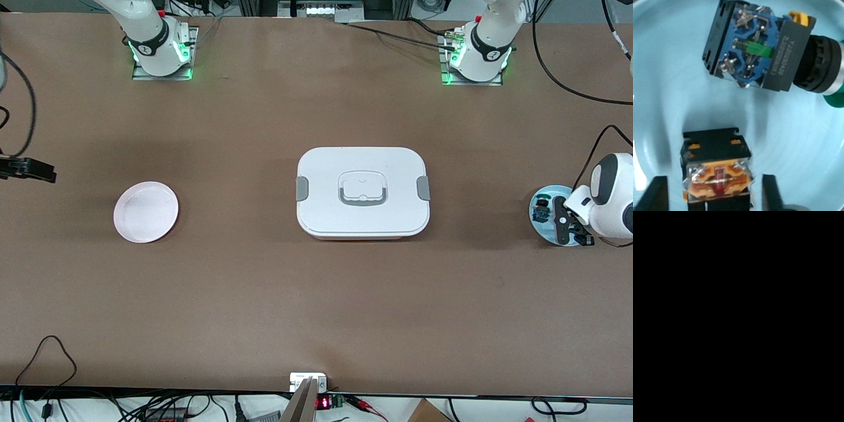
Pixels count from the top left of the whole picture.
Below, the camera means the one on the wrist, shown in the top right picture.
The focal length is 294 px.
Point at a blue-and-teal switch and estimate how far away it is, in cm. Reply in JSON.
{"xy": [780, 49], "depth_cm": 12.8}
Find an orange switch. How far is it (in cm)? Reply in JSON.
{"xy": [717, 183], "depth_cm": 14.6}
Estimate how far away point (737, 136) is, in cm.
16.3
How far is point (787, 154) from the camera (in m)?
0.19
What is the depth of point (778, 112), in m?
0.18
